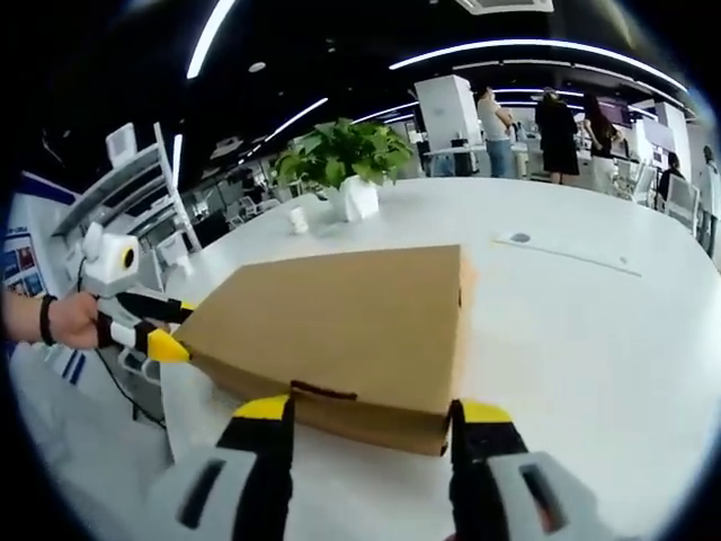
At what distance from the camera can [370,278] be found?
17.2cm

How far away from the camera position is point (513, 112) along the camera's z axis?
12.949ft

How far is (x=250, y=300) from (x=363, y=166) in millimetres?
457

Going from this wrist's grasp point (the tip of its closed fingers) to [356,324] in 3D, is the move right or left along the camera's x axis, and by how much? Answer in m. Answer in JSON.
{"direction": "left", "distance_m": 0.019}

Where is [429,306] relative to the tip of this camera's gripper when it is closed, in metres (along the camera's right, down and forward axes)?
(0.023, -0.046, 0.005)

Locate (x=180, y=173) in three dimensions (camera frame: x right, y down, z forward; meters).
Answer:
(-4.706, -2.908, 3.951)

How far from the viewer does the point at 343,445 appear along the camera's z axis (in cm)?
16.2

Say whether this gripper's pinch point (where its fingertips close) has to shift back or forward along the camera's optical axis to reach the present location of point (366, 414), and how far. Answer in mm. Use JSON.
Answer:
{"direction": "back", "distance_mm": 27}

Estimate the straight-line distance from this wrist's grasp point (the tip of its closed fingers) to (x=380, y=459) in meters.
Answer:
0.074

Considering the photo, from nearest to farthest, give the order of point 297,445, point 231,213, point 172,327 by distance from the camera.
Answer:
point 297,445, point 172,327, point 231,213

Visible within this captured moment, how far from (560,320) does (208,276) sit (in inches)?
34.09

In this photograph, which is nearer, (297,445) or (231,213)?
(297,445)

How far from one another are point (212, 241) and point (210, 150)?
4201mm

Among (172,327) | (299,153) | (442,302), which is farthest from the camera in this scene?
(299,153)

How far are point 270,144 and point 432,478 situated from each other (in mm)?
6977

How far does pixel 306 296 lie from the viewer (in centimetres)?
17.4

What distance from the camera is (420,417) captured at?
8.8 centimetres

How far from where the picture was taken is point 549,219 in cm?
39.8

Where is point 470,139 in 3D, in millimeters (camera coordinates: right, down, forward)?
(2193, -3308, 4113)

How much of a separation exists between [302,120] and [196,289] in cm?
625.1

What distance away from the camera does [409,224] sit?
525mm

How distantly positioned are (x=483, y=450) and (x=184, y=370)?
1.362 ft

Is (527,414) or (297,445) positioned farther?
(297,445)

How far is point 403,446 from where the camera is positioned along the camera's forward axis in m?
0.125

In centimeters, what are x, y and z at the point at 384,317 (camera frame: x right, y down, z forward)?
(0.8, 1.6, 13.5)

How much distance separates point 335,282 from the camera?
0.593ft

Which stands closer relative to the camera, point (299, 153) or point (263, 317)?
point (263, 317)
